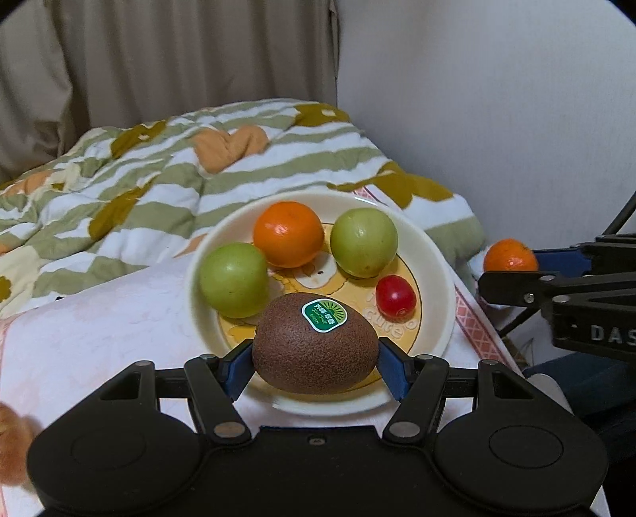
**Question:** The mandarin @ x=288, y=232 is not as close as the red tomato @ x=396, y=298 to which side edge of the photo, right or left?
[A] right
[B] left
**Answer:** A

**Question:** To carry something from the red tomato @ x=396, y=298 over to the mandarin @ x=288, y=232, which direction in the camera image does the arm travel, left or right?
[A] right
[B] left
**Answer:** B

